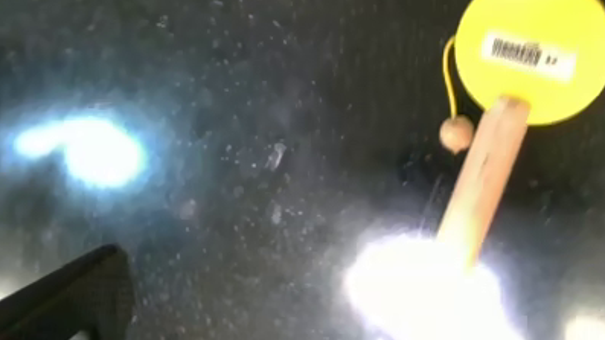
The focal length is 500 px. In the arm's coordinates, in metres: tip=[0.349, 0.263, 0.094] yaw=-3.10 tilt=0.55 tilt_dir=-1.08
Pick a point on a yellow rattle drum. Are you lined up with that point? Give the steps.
Yellow rattle drum: pixel (537, 49)
Where the gripper would land: (414, 192)
Offset right in the picture: about 0.039 m
Offset up in the picture: about 0.049 m
Picture right, in the arm's axes = (cos(yaw), sin(yaw)) = (cos(-3.10), sin(-3.10)) = (-0.999, -0.042)
Picture up, in the arm's axes = (-sin(yaw), cos(yaw)) = (0.042, -0.999)
Move = offset right * picture right + offset up * picture up = 0.039 * (-0.999, -0.042) + 0.049 * (0.042, -0.999) = (-0.037, -0.051) m
Goal = tip + move = (0.349, 0.263) + (-0.037, -0.051) = (0.312, 0.212) m
Length of the move = sqrt((-0.037)^2 + (-0.051)^2) = 0.063 m
Lined up (within 0.02 m)? 0.063 >= 0.02, so no
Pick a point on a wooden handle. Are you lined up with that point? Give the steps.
Wooden handle: pixel (486, 179)
Where the gripper would land: (414, 192)
Offset right in the picture: about 0.024 m
Offset up in the picture: about 0.009 m
Picture right, in the arm's axes = (cos(yaw), sin(yaw)) = (cos(-3.10), sin(-3.10)) = (-0.999, -0.042)
Picture up, in the arm's axes = (-sin(yaw), cos(yaw)) = (0.042, -0.999)
Move = offset right * picture right + offset up * picture up = 0.024 * (-0.999, -0.042) + 0.009 * (0.042, -0.999) = (-0.024, -0.010) m
Goal = tip + move = (0.349, 0.263) + (-0.024, -0.010) = (0.325, 0.253) m
Length of the move = sqrt((-0.024)^2 + (-0.010)^2) = 0.026 m
Lined up (within 0.02 m)? 0.026 >= 0.02, so no
